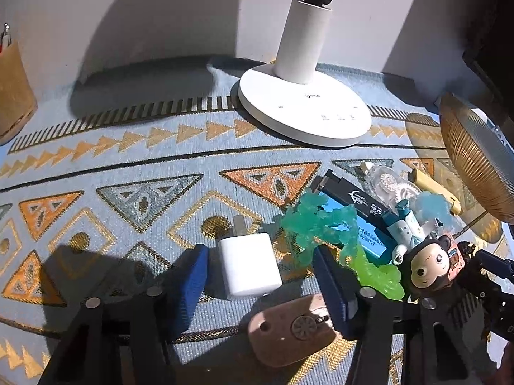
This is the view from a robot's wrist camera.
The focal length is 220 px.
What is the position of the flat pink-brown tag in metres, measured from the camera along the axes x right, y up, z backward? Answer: [0.017, -0.075, -0.099]
